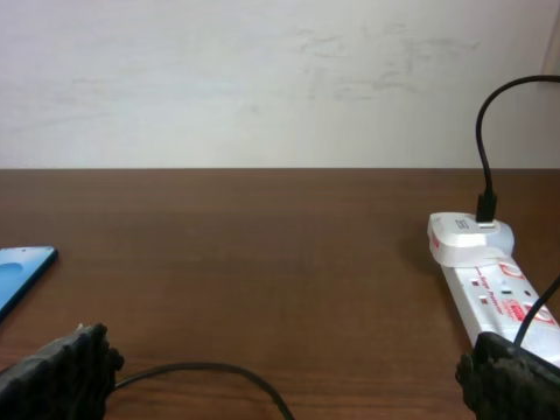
- Given the wall at (272,81) and the white adapter at (471,238), return the one closer to the camera. Answer in a sentence.
- Measured from the camera, the closer of the wall at (272,81) and the white adapter at (471,238) is the white adapter.
- Estimate the distance from the camera to the spot at (498,43). Answer in a sentence.
- The camera sees the spot at (498,43) at a depth of 511 millimeters.
- Let me know the depth of the spot at (198,177). Answer in a sentence.
- In camera coordinates, the spot at (198,177) has a depth of 614 millimeters.
- From where this photo was taken, how far away is the spot at (415,215)? Answer in a sentence.
- The range from the camera to the spot at (415,215) is 483 millimeters.
- what is distance of the spot at (202,155) to the camera
Answer in a sentence.
- Seen from the camera, the spot at (202,155) lies at a depth of 633 millimeters.
- Find the difference in distance from the camera, the spot at (359,89) versus the spot at (324,350). Answer in a sentence.
- The range offset of the spot at (359,89) beyond the spot at (324,350) is 254 millimeters.
- How far off is the spot at (380,30) from whoever took this picture? Tell me briefly.
- The spot at (380,30) sits 518 millimeters from the camera.
